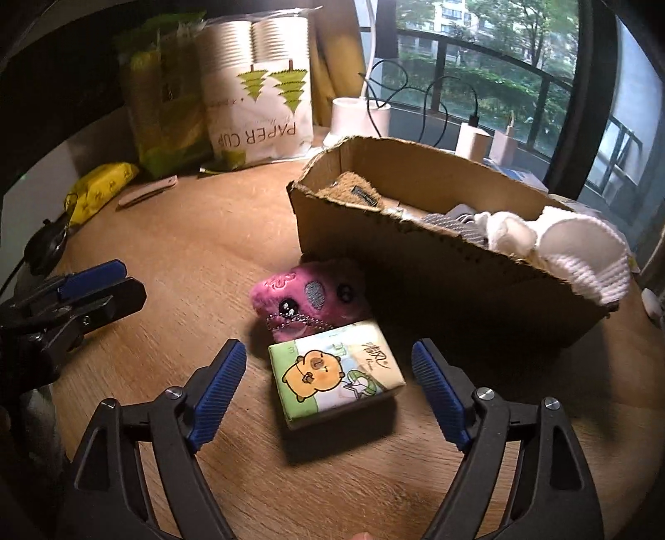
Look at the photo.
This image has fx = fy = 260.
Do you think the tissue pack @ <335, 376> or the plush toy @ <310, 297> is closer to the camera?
The tissue pack.
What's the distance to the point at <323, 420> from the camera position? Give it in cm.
About 12.7 centimetres.
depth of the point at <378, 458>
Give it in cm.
About 11.1 centimetres.
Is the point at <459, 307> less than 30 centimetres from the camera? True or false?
True.
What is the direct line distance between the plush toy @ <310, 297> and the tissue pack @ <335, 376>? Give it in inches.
About 2.0 inches.
